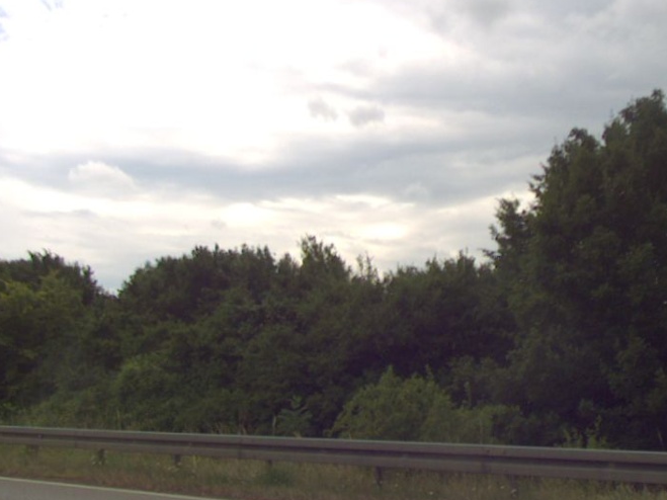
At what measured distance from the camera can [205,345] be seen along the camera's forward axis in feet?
97.6

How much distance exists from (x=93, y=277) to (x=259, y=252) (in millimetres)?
12854

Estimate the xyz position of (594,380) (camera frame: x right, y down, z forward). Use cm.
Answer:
(597, 286, 2265)

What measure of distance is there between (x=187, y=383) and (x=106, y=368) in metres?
4.61

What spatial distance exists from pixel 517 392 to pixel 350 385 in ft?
17.5

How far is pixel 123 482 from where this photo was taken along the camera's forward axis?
14.3 m

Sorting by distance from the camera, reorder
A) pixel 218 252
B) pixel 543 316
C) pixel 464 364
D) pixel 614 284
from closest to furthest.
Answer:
pixel 614 284 → pixel 543 316 → pixel 464 364 → pixel 218 252

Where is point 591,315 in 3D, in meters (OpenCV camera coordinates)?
(5.56, 1.35, 21.46)

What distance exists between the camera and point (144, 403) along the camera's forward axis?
29597 mm

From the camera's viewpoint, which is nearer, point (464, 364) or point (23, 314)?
point (464, 364)

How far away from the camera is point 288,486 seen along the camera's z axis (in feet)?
41.7

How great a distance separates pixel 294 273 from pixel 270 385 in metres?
6.56

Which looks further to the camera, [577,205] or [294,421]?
[294,421]

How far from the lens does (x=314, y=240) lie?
1335 inches

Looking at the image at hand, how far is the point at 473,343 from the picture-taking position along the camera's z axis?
26.1 metres

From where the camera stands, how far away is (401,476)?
1356 cm

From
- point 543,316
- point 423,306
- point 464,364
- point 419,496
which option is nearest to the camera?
point 419,496

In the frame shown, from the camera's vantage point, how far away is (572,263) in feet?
70.7

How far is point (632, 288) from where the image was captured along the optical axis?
2206 centimetres

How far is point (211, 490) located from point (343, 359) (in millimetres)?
12706

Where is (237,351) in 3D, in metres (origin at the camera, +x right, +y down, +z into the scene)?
(-2.79, 2.92, 29.66)

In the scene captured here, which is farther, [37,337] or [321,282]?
[37,337]

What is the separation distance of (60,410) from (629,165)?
18696mm
